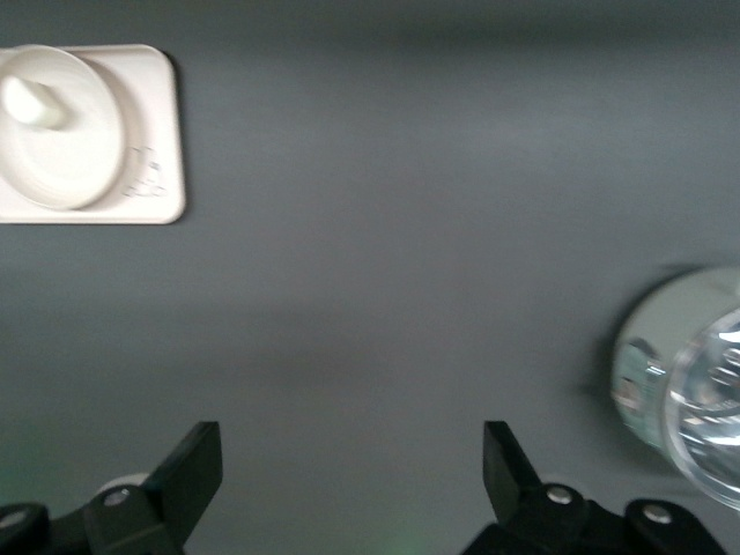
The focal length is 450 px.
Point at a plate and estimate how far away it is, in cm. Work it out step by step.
Pixel: (63, 168)
Edges: (63, 51), (63, 209)
Apparent span = 209 − 51 = 158 px
Actual span ≈ 19.9 cm
Distance = focal length × actual span ÷ apparent span = 450 × 19.9 ÷ 158 = 56.7 cm
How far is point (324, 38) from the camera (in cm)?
53.7
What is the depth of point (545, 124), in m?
0.532
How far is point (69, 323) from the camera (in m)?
0.649
